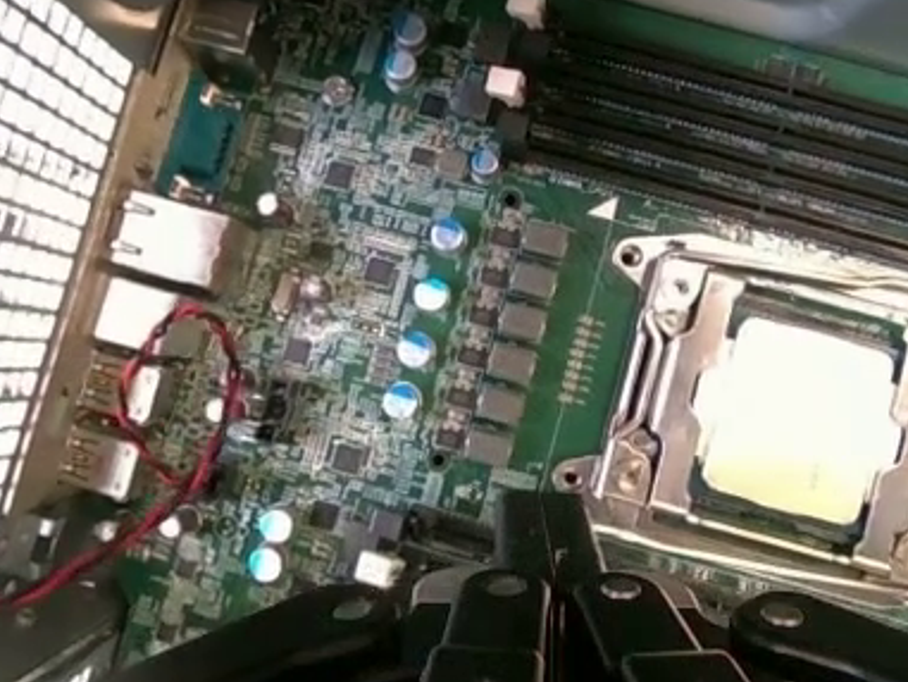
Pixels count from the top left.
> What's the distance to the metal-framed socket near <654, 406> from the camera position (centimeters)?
22 centimeters
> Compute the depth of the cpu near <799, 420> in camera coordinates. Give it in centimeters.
22 centimeters
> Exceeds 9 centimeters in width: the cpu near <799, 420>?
No
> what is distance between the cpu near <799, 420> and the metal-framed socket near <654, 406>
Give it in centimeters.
3 centimeters
